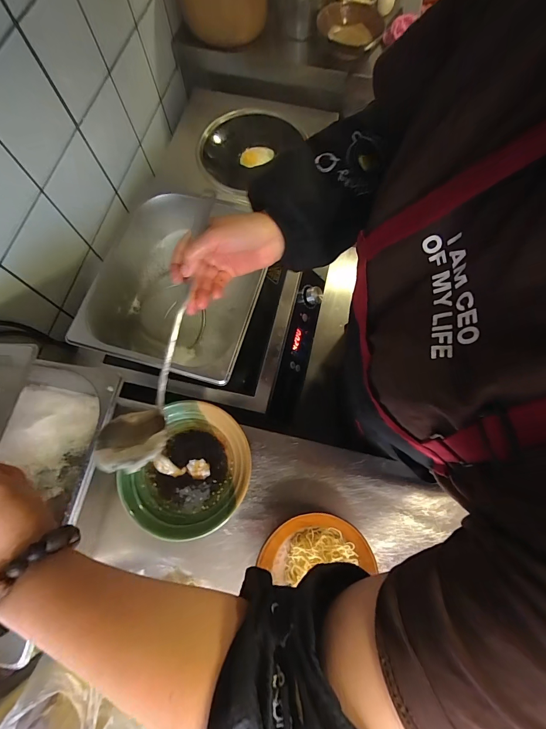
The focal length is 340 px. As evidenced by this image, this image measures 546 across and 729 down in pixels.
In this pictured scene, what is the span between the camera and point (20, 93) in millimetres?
607

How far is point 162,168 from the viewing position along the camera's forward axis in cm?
89.7

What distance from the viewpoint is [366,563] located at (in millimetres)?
473

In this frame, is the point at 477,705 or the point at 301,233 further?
the point at 301,233

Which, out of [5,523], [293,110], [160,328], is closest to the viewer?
[5,523]

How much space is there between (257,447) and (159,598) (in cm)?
32.0

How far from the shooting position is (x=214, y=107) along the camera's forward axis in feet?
2.944

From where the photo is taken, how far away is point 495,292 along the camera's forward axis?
19.4 cm

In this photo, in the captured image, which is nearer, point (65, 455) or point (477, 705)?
point (477, 705)

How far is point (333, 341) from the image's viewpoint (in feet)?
2.940

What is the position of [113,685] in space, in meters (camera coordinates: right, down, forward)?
(-0.091, 0.184, 0.202)

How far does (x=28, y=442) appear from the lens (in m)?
0.545

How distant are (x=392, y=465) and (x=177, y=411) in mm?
348

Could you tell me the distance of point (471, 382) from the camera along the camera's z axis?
193mm

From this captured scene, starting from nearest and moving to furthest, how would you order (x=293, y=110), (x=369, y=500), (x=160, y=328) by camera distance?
(x=369, y=500) < (x=160, y=328) < (x=293, y=110)

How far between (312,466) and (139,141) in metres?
0.867

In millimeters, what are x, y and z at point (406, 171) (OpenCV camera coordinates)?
(101, -145, 247)

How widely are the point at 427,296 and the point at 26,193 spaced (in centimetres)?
68.0

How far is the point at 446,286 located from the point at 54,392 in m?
0.587

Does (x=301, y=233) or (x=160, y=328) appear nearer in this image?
(x=301, y=233)

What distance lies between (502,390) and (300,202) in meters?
0.254

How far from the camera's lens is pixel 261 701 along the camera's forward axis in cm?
17.5

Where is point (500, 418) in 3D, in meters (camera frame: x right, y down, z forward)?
(0.126, 0.029, 0.180)
